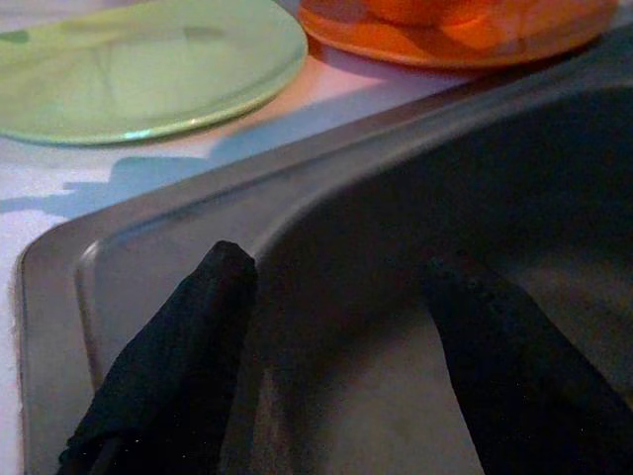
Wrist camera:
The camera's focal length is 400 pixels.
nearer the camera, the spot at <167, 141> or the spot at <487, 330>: the spot at <487, 330>
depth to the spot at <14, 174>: 19.2 centimeters
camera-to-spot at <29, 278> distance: 14.0 centimeters
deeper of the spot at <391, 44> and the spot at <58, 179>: the spot at <391, 44>
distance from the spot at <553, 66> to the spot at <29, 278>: 29.7 centimeters
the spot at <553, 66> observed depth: 24.5 centimeters
